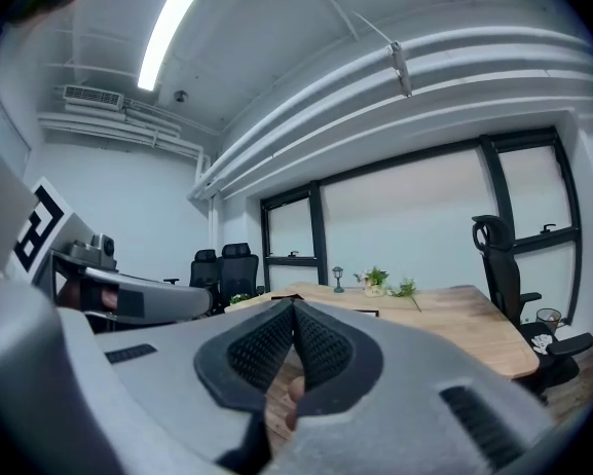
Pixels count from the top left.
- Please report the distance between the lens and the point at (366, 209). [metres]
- 1.37 metres.
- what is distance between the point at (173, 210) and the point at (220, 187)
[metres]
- 0.89 metres.
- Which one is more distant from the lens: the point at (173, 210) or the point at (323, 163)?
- The point at (173, 210).
